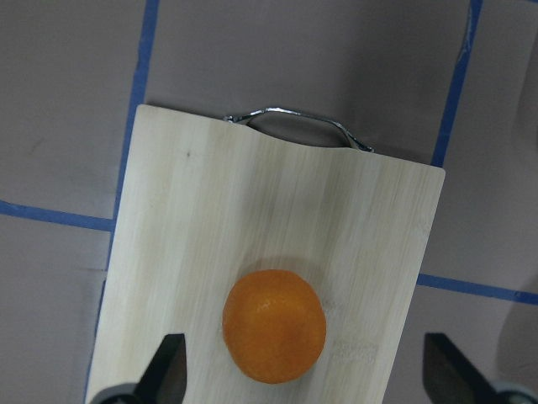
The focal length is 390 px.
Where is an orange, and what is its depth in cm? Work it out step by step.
Pixel: (273, 317)
Opposite edges: (274, 269), (274, 383)
Span in pixels = 383 - 269 = 114 px
Real span: about 7.4 cm
Depth = focal length * real span / span in pixels = 390 * 7.4 / 114 = 25.3 cm
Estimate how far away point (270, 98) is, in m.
0.30
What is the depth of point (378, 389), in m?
0.33
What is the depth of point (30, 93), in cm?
29.0
